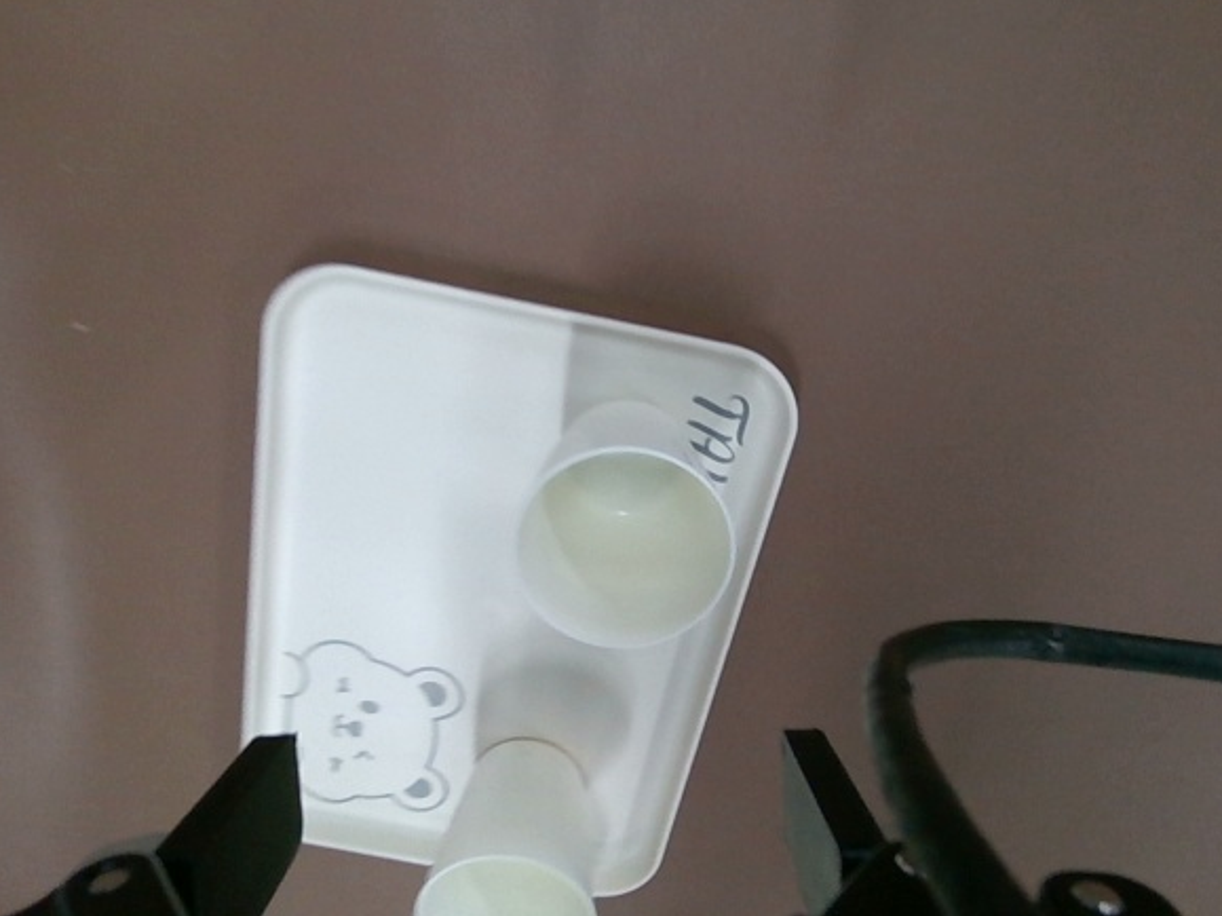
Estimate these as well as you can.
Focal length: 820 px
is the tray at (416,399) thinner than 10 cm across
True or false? false
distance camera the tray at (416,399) 34.4 cm
